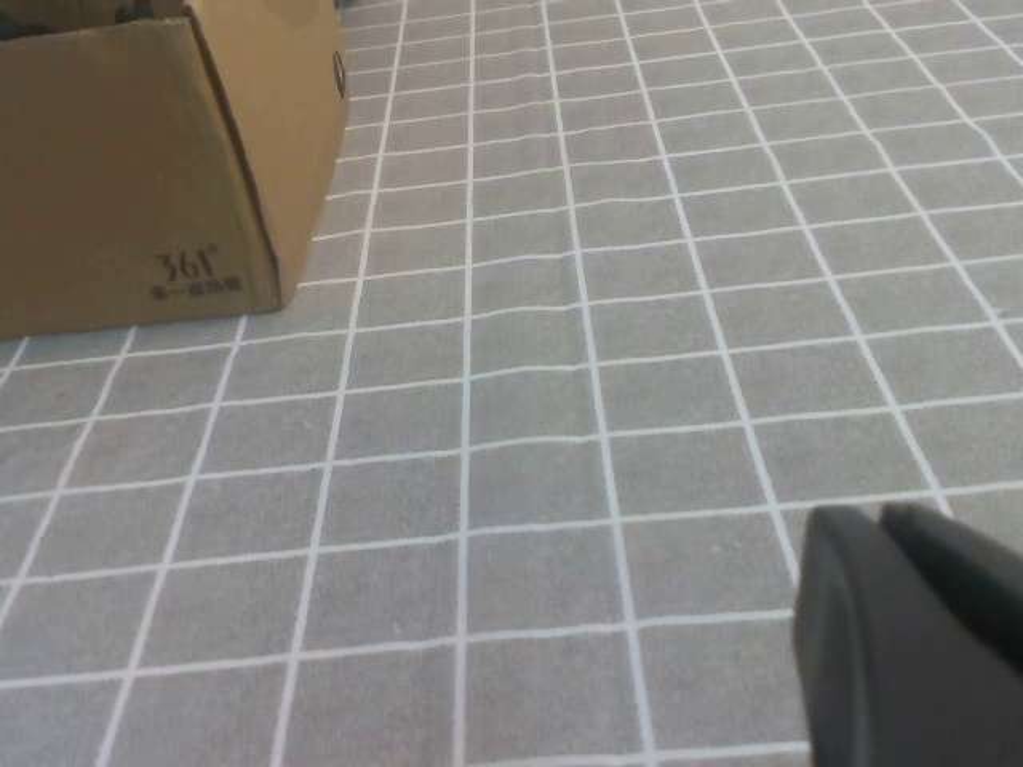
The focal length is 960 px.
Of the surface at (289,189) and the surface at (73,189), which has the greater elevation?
surface at (73,189)
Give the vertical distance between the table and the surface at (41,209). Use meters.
0.059
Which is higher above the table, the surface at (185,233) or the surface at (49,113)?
surface at (49,113)
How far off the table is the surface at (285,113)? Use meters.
0.059
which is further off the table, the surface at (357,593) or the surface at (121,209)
surface at (121,209)
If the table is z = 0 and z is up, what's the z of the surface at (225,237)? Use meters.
0.038
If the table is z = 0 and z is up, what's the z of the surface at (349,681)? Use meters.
0.000
